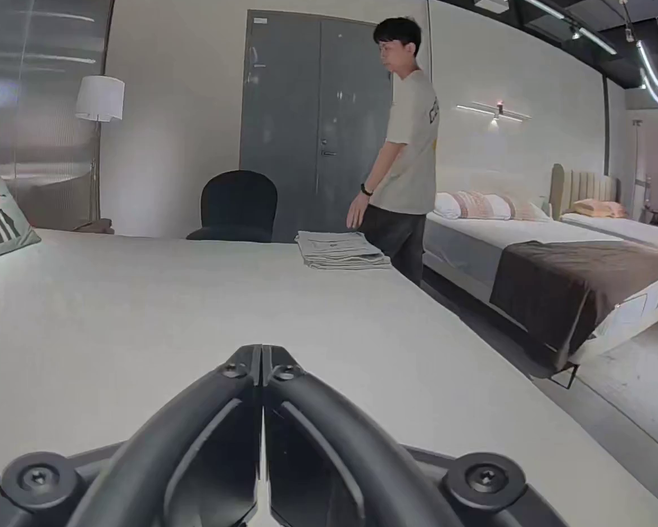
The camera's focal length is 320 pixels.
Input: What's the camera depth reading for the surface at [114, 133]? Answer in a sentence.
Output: Relative to the camera, the surface at [114, 133] sits at a depth of 2.22 m.
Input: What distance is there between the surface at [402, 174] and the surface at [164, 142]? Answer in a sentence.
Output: The surface at [402, 174] and the surface at [164, 142] are 2.12 m apart.
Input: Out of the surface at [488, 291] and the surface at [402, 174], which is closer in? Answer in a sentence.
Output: Checking the surface at [488, 291] against the surface at [402, 174], the one with less depth is the surface at [402, 174].
